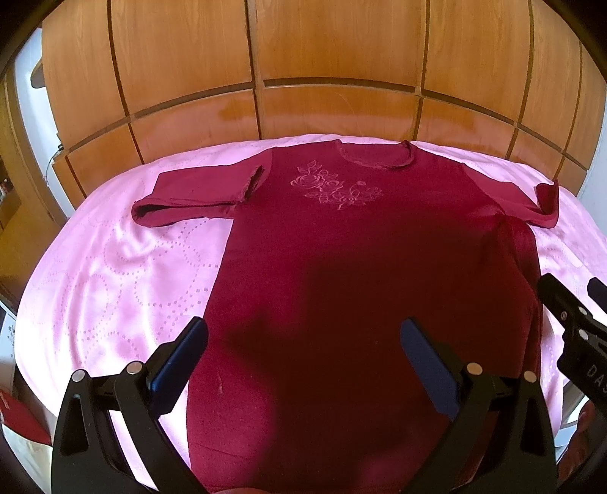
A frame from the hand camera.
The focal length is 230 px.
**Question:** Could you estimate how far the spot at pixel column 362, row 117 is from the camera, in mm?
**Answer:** 508mm.

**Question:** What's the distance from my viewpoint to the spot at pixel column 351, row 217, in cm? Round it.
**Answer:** 28cm.

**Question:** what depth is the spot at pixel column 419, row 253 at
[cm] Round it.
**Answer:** 24cm.

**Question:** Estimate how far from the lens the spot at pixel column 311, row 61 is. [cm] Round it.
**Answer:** 40cm.

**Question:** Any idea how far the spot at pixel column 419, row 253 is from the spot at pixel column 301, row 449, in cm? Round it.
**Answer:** 23cm.

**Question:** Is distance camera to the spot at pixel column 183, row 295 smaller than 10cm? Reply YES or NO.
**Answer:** NO.

